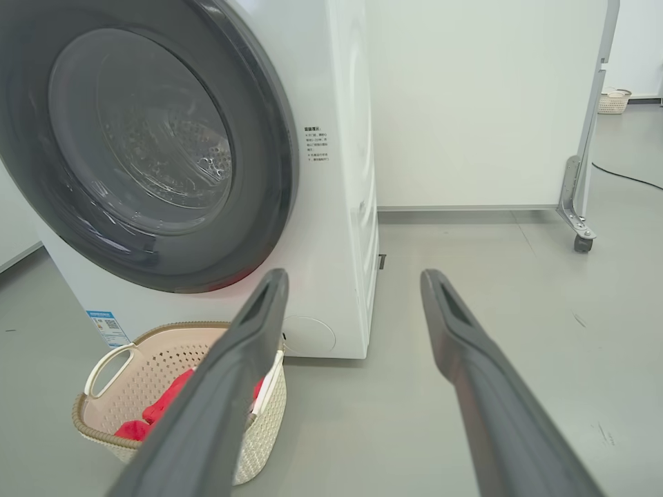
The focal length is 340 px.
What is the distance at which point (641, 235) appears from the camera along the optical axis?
3.206 feet

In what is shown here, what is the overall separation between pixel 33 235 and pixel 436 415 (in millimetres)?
1453

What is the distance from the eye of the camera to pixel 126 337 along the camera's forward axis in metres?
0.715

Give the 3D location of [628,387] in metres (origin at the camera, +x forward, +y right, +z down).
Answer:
(0.556, 0.526, 0.245)

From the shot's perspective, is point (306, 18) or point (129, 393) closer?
point (306, 18)

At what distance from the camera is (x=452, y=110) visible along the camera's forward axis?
37.42 inches

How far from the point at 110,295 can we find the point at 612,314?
1.053 metres

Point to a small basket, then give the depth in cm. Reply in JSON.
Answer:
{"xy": [613, 102], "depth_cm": 232.0}

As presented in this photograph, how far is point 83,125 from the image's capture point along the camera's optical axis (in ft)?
1.763

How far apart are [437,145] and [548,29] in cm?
36.0

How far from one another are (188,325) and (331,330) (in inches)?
10.30

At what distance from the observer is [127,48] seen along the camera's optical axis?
17.62 inches

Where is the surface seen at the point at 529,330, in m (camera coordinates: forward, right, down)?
(0.704, 0.424, 0.176)

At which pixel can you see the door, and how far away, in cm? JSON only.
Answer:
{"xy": [137, 144], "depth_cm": 53.6}

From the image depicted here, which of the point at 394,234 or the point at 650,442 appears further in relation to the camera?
the point at 394,234

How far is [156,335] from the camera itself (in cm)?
60.9

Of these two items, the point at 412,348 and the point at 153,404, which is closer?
the point at 153,404

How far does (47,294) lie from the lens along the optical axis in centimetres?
103.7

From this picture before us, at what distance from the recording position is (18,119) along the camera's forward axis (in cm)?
49.3
